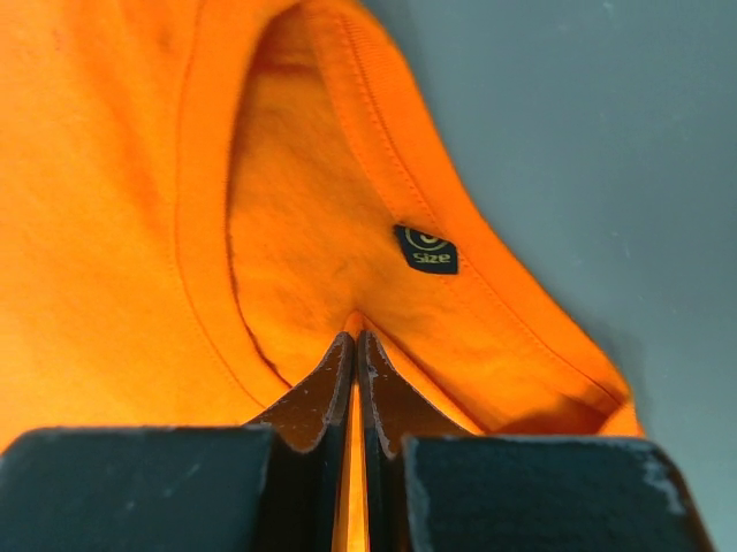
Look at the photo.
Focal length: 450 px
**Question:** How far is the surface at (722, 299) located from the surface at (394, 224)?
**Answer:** 98 millimetres

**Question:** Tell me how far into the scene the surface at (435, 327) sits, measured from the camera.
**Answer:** 149 millimetres

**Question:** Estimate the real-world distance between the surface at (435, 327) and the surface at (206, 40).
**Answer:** 105 millimetres

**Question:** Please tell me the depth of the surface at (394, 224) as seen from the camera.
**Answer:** 134 millimetres

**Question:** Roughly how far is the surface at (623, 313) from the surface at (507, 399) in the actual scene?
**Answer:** 48 millimetres

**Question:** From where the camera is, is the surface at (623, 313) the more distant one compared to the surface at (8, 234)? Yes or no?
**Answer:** No

